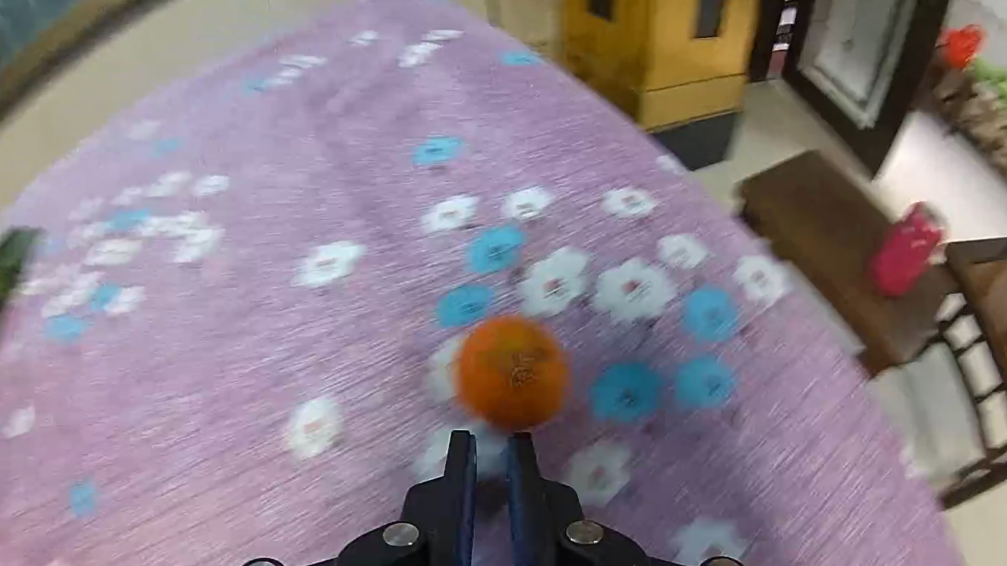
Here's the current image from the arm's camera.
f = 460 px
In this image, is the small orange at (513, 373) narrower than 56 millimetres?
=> Yes.
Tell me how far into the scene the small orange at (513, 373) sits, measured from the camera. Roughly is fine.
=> About 12 centimetres.
